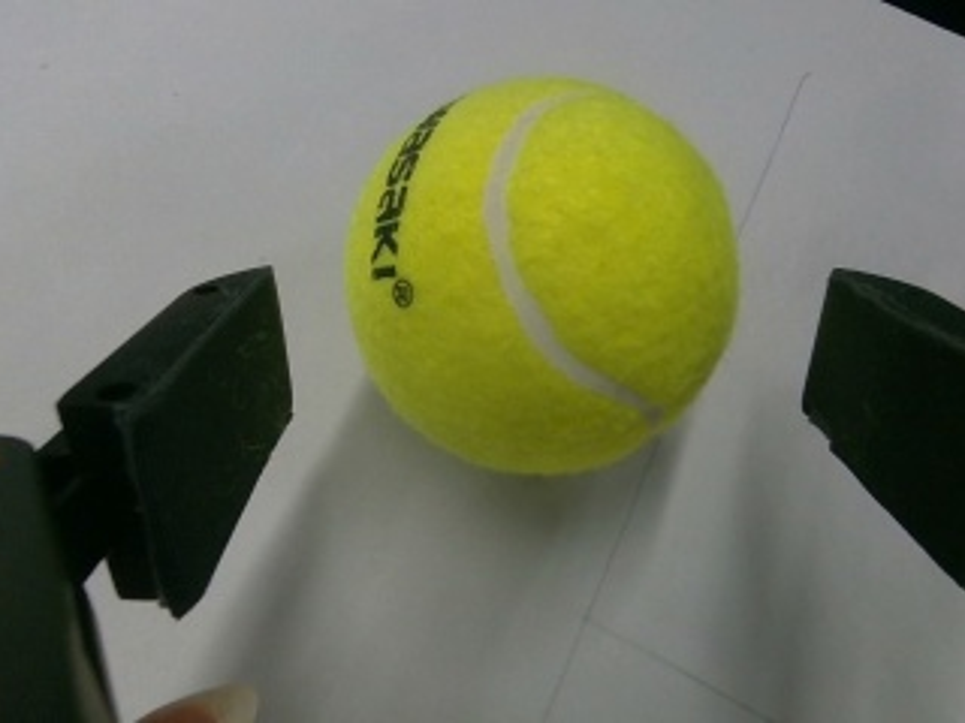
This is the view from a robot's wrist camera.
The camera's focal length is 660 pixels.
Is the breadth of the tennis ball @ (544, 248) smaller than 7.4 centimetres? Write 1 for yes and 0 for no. 1
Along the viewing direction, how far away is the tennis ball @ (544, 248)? Around 8.5 centimetres.
